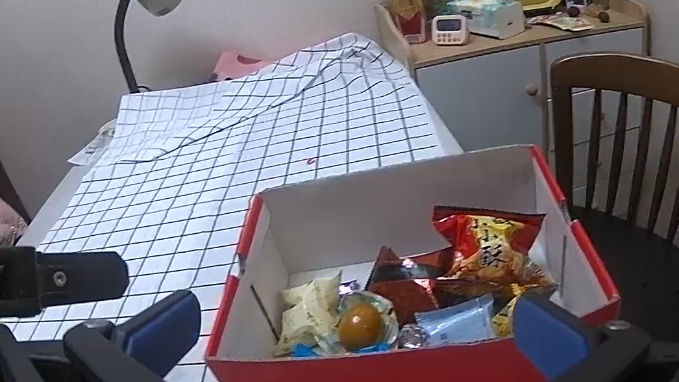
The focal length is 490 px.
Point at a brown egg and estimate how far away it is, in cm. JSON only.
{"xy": [359, 331], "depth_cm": 39.7}
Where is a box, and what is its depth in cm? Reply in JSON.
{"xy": [305, 231], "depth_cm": 49.4}
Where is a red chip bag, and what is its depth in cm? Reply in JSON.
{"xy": [493, 243], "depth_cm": 37.7}
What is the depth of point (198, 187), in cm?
74.9
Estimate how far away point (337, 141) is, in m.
0.779
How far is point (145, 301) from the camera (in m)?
0.529
